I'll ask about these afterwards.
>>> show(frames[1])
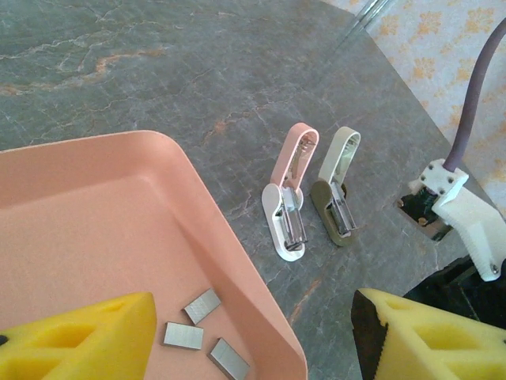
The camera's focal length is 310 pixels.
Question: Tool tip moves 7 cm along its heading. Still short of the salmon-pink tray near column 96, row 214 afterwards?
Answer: Yes

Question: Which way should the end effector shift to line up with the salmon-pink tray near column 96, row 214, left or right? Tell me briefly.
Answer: I'm going with left.

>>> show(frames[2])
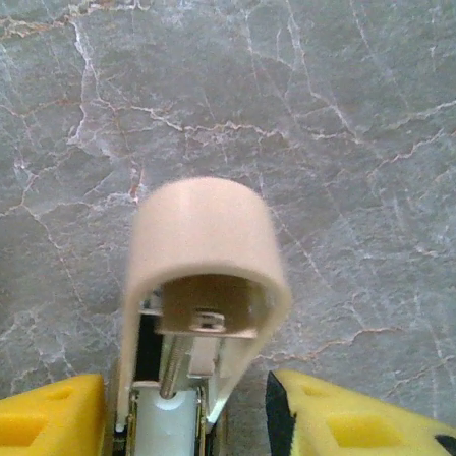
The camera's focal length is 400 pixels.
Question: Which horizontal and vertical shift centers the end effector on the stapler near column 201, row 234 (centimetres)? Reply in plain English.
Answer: Needs 0.2 cm right and 5.2 cm up to point at the stapler near column 201, row 234.

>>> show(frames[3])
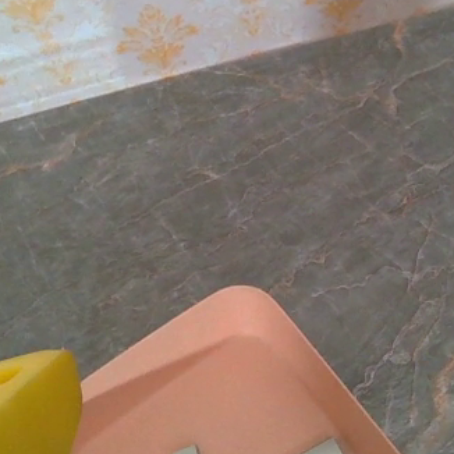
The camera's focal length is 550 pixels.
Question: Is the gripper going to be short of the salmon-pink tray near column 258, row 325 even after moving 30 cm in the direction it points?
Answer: No

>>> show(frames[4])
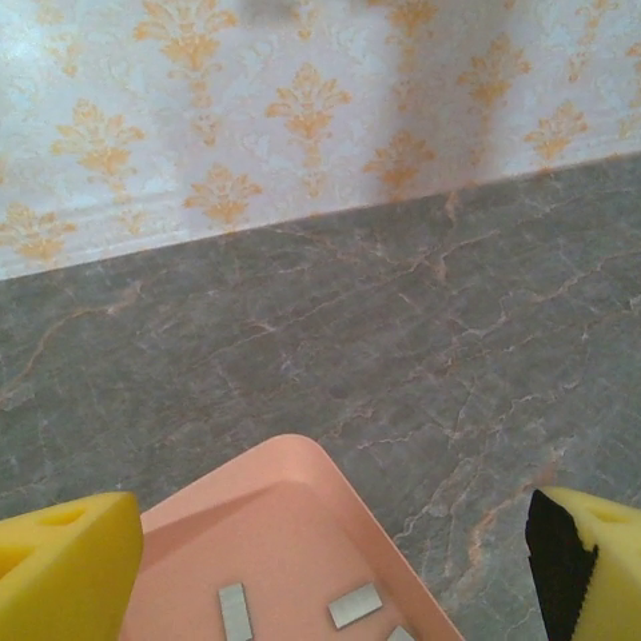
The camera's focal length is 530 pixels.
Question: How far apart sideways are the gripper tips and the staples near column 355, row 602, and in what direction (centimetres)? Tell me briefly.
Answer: Just about 1.2 cm right.

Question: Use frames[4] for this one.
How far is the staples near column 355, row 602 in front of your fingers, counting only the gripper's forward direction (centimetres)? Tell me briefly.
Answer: About 10.1 cm.

